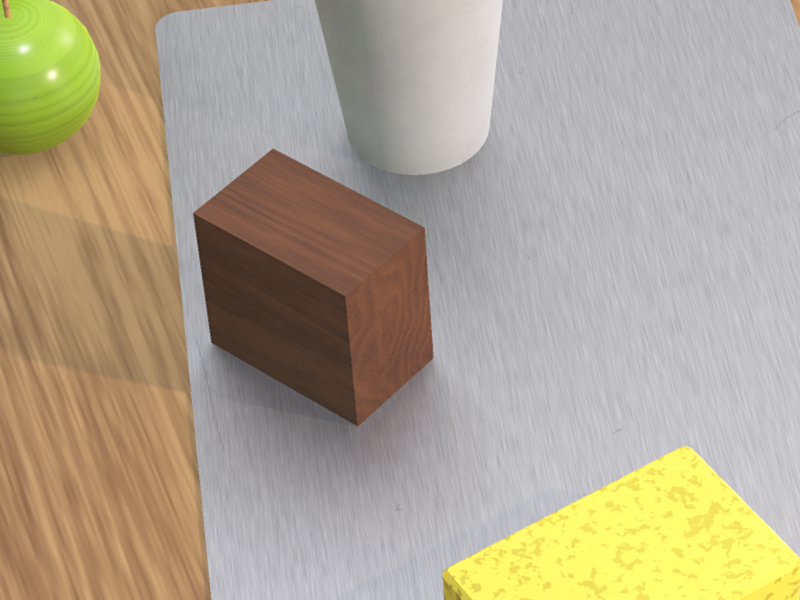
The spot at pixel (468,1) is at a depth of 1125 millimetres.
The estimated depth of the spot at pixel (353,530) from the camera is 1056 millimetres.
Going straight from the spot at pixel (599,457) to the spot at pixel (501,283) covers 97 millimetres.
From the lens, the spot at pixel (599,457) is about 1074 millimetres away.
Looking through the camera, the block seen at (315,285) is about 1055 millimetres away.
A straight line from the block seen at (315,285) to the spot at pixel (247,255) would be 33 millimetres long.
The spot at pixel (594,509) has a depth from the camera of 1008 millimetres.
